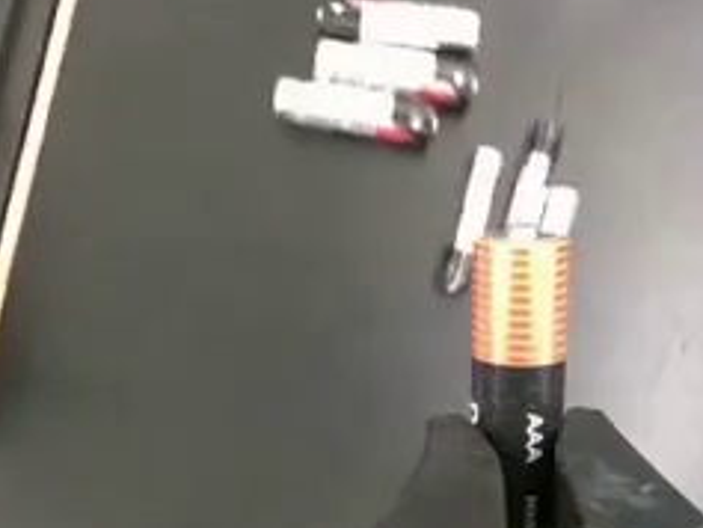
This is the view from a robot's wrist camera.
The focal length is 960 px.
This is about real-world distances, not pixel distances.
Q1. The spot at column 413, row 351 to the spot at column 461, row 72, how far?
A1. 8.8 cm

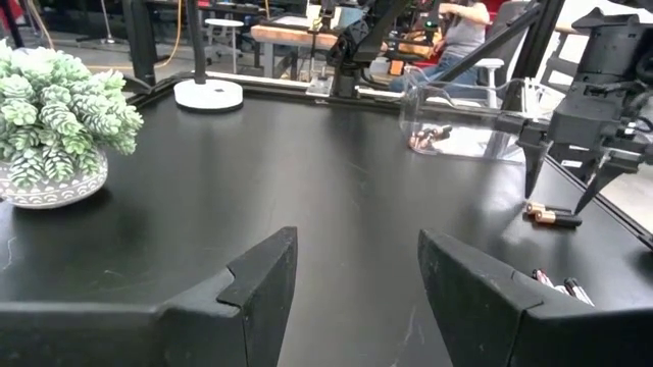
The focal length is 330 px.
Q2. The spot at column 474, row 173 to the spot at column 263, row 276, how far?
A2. 59.6 cm

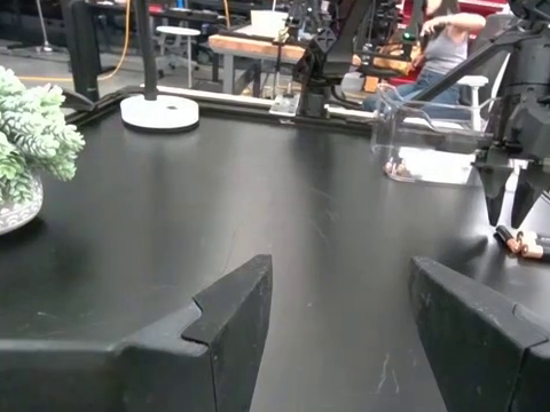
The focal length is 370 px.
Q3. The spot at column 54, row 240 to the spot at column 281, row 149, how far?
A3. 43.7 cm

